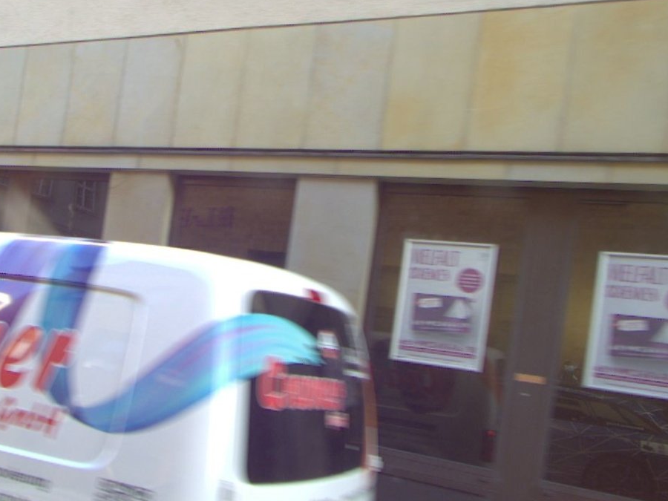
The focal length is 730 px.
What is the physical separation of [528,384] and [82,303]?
370 centimetres

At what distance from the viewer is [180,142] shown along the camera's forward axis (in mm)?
6233

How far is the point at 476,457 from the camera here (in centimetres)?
525

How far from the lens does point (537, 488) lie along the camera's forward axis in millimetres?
5108

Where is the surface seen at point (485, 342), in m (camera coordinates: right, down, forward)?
(1.02, 0.63, 5.35)

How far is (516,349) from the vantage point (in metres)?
5.25

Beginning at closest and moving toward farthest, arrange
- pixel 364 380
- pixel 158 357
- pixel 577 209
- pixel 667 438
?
pixel 158 357
pixel 364 380
pixel 667 438
pixel 577 209

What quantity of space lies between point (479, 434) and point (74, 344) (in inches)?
146

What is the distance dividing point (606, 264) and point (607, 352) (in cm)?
55

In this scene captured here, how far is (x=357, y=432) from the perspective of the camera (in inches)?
108

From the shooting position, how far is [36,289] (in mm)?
2350

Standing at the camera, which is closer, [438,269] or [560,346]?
[560,346]

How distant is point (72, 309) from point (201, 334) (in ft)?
1.59

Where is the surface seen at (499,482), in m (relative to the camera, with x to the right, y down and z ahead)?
(1.11, 1.53, 5.17)

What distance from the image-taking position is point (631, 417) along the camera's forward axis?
198 inches

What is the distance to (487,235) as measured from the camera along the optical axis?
548cm

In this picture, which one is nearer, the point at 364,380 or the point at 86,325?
the point at 86,325

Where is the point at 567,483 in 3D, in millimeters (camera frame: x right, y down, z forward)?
(1501, 1482, 5057)

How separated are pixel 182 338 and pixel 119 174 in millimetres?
4627

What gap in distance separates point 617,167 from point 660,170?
23cm

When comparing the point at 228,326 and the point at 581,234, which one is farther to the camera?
the point at 581,234

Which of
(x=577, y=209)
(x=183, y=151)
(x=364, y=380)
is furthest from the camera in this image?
(x=183, y=151)

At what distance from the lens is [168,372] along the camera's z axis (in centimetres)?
206
